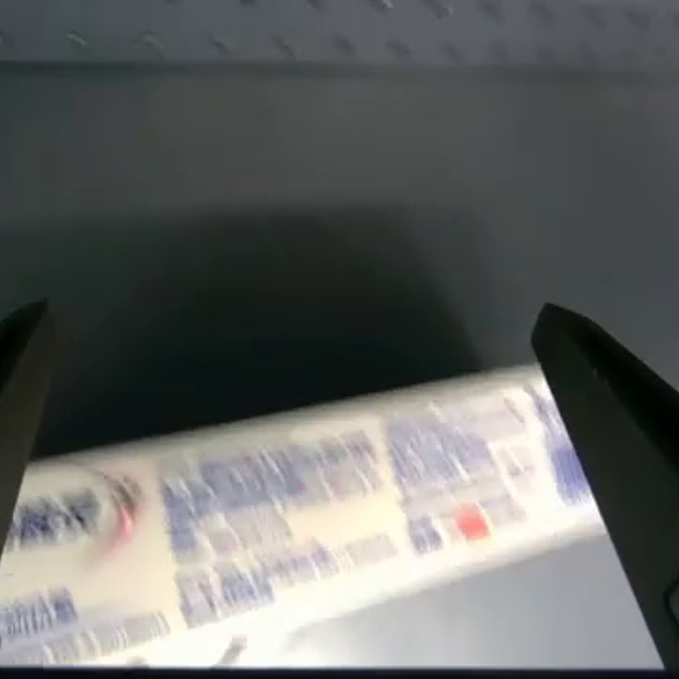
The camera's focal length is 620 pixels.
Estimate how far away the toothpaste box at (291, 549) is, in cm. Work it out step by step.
Actual size ≈ 4.7 cm
Opposite edges: (266, 420), (306, 624)
Size in pixels = √((306 − 266)² + (624 − 420)²) = 208 px
Distance = focal length × actual size / size in pixels = 620 × 4.7 / 208 = 14.0 cm
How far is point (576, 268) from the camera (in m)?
0.271
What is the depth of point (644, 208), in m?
0.294
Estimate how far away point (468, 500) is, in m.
0.160
